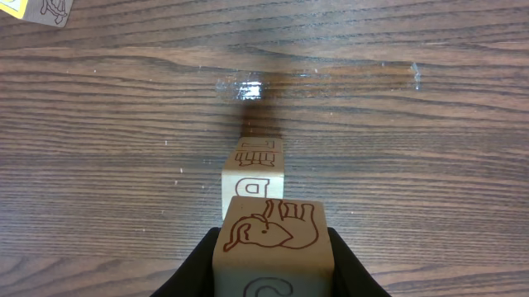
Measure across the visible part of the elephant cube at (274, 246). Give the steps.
Real size ≈ 3.3 cm
Endpoints: (216, 246), (331, 246)
Size in the image = 331 − 216 = 115 px
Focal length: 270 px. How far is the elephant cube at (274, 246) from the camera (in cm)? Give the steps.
Depth = focal length × real size / size in the image = 270 × 3.3 / 115 = 7.7 cm
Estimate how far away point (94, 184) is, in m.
0.201
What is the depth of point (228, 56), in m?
0.171
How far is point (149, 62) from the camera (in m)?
0.174
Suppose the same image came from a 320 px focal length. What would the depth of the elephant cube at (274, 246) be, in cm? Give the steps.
Depth = focal length × real size / size in the image = 320 × 3.3 / 115 = 9.2 cm
